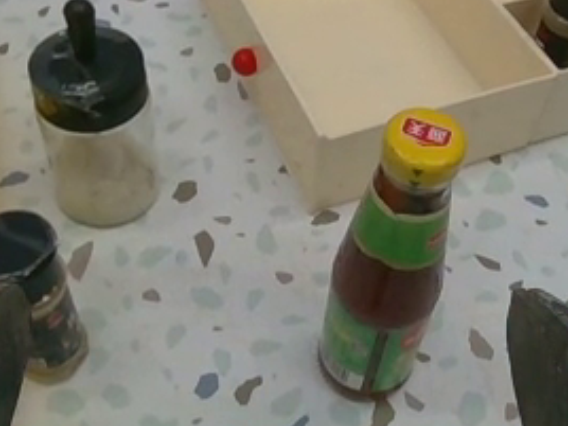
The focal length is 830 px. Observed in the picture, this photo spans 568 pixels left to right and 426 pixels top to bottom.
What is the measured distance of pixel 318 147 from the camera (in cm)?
47.9

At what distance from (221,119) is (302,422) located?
225 millimetres

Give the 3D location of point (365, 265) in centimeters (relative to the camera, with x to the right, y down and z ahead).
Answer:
(3.6, 2.3, 36.4)

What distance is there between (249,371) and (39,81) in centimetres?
19.3

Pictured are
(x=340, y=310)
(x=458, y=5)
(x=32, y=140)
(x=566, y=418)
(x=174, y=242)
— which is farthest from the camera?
(x=458, y=5)

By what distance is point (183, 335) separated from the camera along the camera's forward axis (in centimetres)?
47.4

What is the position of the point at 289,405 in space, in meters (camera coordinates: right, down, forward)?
(0.003, 0.103, 0.451)

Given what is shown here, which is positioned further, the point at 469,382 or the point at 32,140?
the point at 32,140

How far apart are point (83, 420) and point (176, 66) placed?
0.272m

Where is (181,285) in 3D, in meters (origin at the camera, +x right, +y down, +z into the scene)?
(-0.060, 0.042, 0.493)

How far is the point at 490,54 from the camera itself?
575 millimetres

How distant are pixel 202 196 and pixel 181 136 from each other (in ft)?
0.176

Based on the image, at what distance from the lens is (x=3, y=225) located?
383 mm

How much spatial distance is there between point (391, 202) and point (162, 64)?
321 mm

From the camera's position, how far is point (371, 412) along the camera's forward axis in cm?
45.0

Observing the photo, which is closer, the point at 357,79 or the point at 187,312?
the point at 187,312

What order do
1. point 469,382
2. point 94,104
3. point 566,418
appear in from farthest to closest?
1. point 469,382
2. point 94,104
3. point 566,418

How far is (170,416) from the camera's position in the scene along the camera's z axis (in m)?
0.445

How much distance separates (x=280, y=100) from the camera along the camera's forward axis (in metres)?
0.520

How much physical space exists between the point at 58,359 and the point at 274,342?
118 millimetres

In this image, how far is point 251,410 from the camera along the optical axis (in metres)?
0.449

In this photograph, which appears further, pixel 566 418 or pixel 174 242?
pixel 174 242

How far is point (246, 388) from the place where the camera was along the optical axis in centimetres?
45.6
